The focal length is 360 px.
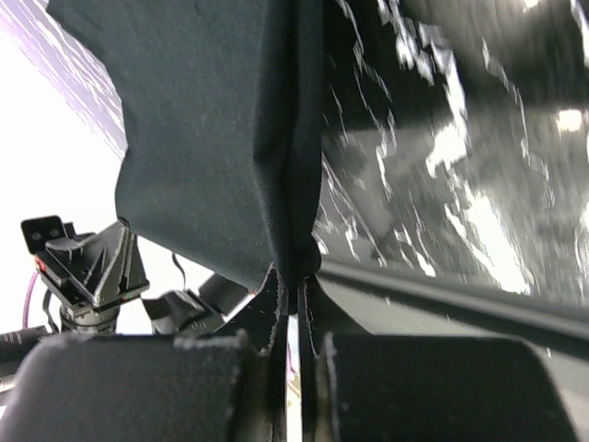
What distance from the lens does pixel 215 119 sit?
221 millimetres

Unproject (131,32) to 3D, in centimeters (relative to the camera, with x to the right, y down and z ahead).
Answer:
(-11.6, -13.3, 24.8)

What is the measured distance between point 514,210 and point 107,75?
0.390 meters

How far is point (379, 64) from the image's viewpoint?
13.5 centimetres

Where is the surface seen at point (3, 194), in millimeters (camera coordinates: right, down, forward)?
(-514, -53, 621)

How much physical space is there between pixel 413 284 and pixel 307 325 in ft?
0.534

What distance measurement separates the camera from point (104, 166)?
697 millimetres

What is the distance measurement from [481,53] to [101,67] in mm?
374

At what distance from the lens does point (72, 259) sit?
1.168ft

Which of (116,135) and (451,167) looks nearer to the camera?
(451,167)

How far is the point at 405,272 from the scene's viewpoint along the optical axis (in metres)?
0.227

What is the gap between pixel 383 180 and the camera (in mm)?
180

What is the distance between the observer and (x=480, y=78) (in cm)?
11.3

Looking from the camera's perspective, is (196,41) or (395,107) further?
(196,41)

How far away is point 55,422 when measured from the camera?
3.0cm

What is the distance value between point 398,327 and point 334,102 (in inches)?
7.68

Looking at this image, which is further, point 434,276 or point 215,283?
point 215,283

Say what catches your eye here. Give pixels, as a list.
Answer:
- hem (296,184)
